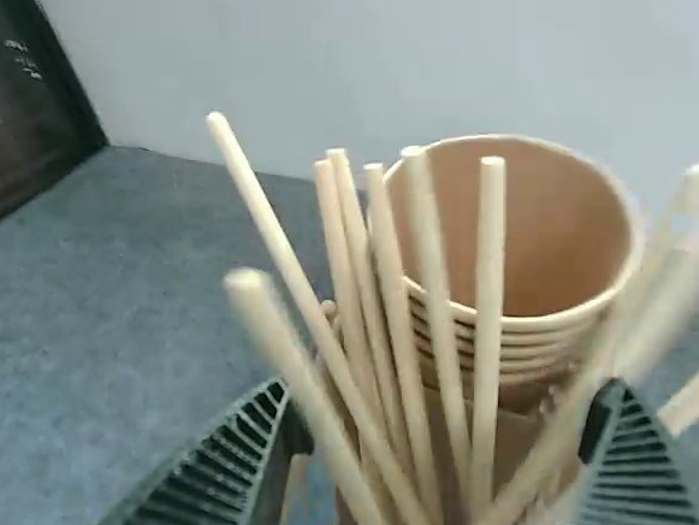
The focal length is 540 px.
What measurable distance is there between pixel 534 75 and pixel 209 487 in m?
0.399

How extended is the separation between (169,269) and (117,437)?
0.756 ft

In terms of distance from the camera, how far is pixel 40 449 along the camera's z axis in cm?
41.1

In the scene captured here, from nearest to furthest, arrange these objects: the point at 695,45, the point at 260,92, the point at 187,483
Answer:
the point at 187,483
the point at 695,45
the point at 260,92

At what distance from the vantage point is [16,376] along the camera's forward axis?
0.492m

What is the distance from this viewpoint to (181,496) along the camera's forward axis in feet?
0.278

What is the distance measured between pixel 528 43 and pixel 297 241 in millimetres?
297

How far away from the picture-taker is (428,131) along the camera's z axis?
1.598 feet

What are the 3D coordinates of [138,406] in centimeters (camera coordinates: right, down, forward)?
(-16.6, 11.4, 43.3)

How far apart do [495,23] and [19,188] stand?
1.949ft

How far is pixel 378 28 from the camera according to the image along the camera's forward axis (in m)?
0.447

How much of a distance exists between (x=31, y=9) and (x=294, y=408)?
0.696m

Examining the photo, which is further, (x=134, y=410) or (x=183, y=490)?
(x=134, y=410)

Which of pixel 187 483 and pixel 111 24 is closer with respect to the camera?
pixel 187 483

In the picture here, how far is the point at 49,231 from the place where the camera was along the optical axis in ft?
2.357

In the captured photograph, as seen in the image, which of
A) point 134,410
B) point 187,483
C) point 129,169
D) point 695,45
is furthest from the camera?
point 129,169

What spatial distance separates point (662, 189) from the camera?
42.1cm

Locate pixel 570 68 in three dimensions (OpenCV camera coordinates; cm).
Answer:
(15.9, -14.0, 39.1)

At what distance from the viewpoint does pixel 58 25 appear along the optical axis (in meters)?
0.634

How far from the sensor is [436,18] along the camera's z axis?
16.43 inches

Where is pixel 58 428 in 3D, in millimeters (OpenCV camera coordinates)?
(-226, 129, 428)

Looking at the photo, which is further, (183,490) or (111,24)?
(111,24)

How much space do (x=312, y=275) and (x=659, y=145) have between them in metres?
0.316
